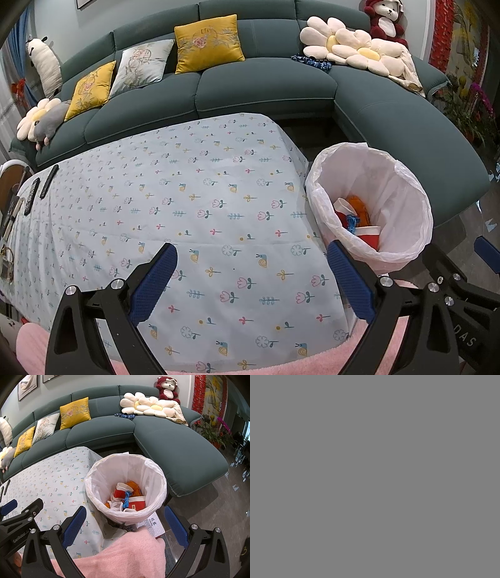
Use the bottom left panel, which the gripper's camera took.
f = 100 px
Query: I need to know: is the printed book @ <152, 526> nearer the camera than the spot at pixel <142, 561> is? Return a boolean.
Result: False
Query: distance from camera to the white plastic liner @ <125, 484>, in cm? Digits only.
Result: 45.0
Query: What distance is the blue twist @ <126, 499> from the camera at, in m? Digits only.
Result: 0.402
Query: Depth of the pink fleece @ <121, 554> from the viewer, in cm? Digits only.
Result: 14.0
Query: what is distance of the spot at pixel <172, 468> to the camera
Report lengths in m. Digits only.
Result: 0.474
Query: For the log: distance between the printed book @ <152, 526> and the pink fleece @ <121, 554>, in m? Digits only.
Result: 0.344
